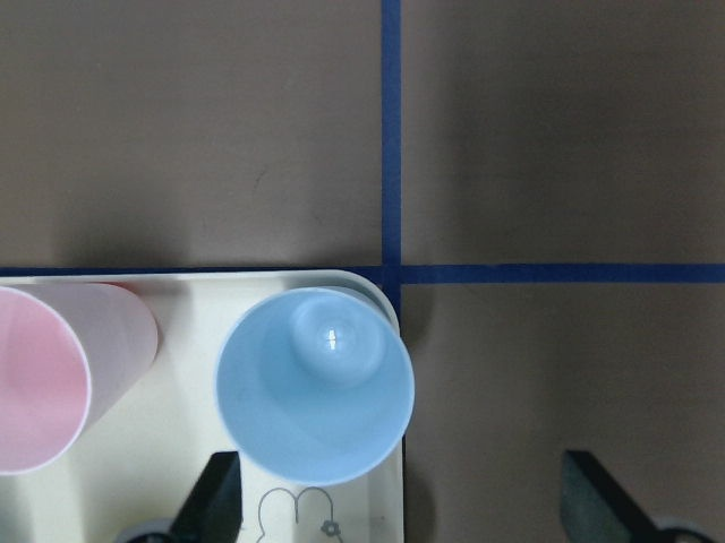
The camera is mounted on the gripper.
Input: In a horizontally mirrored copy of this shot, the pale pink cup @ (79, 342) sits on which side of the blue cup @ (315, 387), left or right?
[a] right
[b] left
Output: [a] right
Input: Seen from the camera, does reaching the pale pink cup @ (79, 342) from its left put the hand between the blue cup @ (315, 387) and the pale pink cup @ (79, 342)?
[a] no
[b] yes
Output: [a] no
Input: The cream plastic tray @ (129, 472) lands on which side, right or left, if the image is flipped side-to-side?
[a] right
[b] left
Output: [a] right
